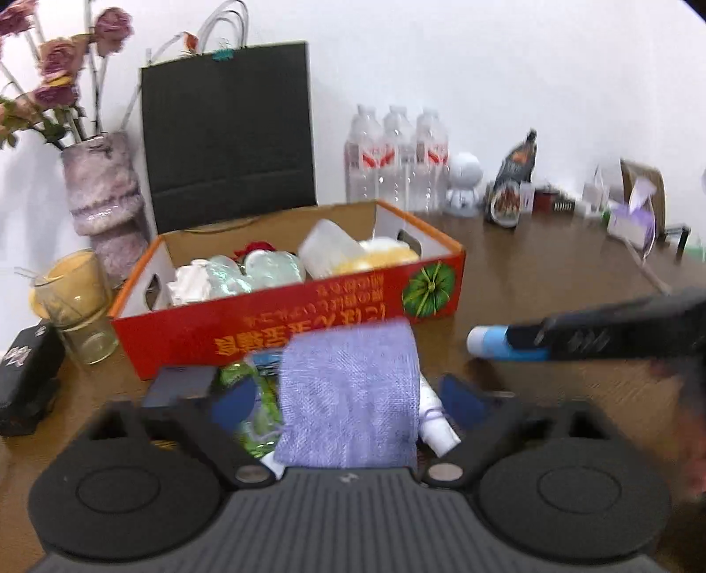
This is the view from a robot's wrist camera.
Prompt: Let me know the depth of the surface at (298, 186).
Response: 0.457m

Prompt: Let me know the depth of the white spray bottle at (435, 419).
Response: 0.187m

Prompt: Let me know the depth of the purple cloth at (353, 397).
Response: 0.186m

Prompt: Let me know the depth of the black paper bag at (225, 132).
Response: 0.388m

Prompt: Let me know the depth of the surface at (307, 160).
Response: 0.442m

